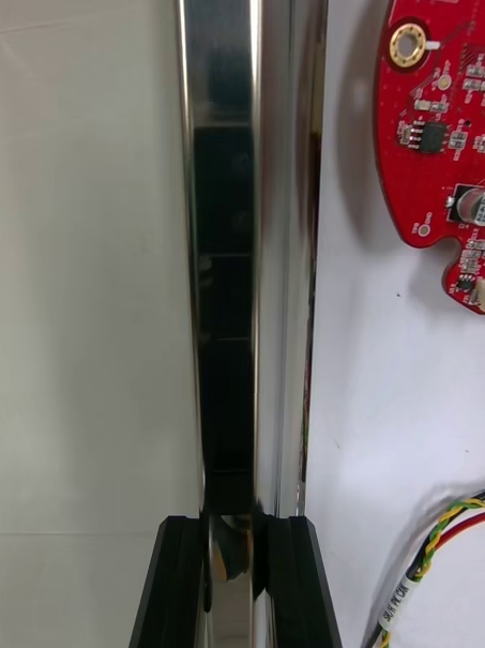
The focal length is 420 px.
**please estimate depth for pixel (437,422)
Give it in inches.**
4.4 inches

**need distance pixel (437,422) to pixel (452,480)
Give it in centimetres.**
2.1 centimetres

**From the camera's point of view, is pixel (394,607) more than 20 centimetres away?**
no

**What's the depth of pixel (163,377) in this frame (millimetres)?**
110 millimetres

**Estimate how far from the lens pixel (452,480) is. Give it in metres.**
0.119 metres

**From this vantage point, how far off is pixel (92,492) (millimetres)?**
124 millimetres

